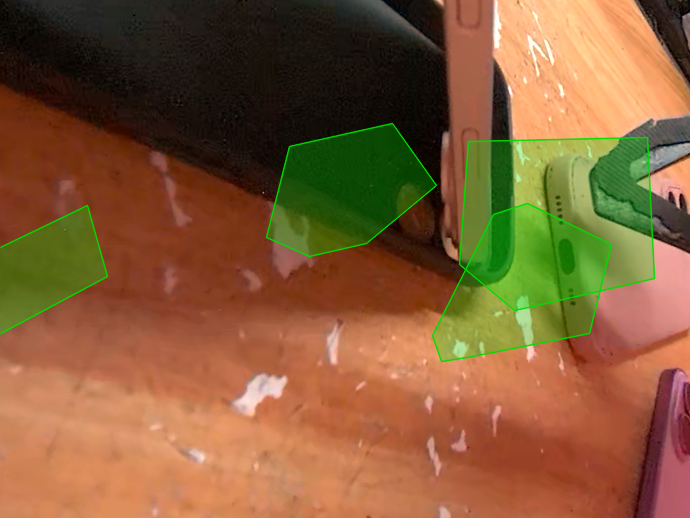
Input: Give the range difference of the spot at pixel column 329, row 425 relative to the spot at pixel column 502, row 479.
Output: Approx. -38 mm.
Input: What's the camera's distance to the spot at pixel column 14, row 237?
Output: Approx. 104 mm.
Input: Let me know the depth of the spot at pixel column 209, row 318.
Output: Approx. 124 mm.
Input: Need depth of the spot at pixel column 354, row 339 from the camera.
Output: Approx. 147 mm.
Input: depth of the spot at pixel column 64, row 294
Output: Approx. 108 mm.
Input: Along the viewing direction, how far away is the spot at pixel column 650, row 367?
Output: Approx. 265 mm.
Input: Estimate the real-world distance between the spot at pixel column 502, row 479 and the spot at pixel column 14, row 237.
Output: Approx. 134 mm.
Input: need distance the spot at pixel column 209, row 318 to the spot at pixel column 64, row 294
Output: Approx. 25 mm.
